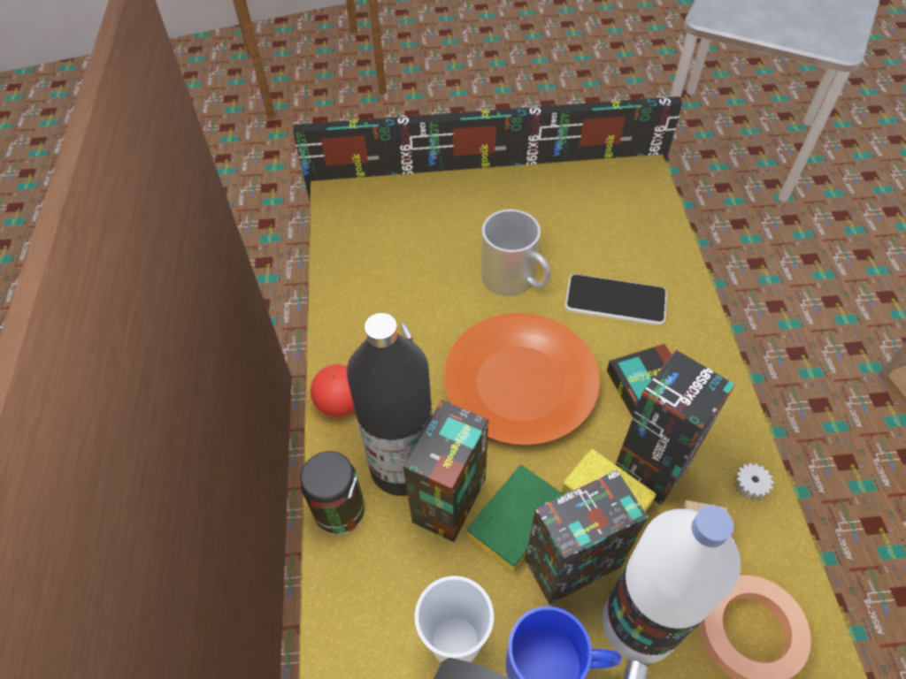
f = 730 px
Q: Where along the depth axis is the bottle at pixel (389, 400), counting from the camera?
[a] 0.107 meters
[b] 0.393 meters
[c] 0.205 meters
[d] 0.753 meters
A: d
Q: The spot at (627, 249) or the sponge at pixel (511, 516): which one is farther away from the camera?
[a] the sponge at pixel (511, 516)
[b] the spot at (627, 249)
A: b
Q: Distance of the mug at pixel (553, 647) from the lens?
[a] 1.760 meters
[b] 0.186 meters
[c] 0.394 meters
[d] 0.833 meters
A: d
Q: What's the distance to the spot at (546, 577) from the camera position?
[a] 0.828 meters
[b] 3.453 meters
[c] 7.052 meters
[d] 1.691 meters
A: a
Q: how about the spot at (539, 674), is it farther than 1 meter from the camera
[a] Yes
[b] No
A: b
Q: depth of the spot at (535, 224)
[a] 0.571 meters
[b] 1.083 meters
A: b
